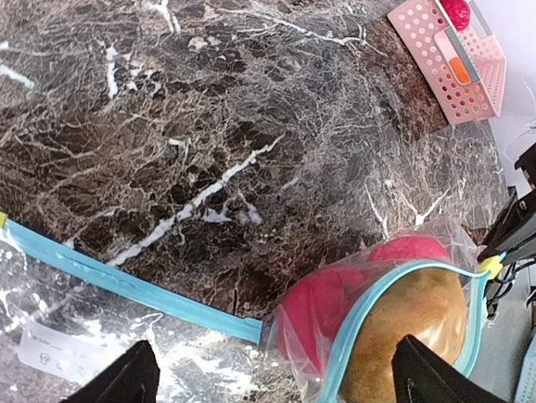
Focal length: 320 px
Prompt: sideways and vertical correction to aim the gripper at the pink basket at (420, 20)? In inches, please.
Response: right by 7.8 and up by 5.9

Prompt: fingertips to the pink basket at (420, 20), forward component along the approach axis only? In inches, please. Digits only.
Response: 13.8

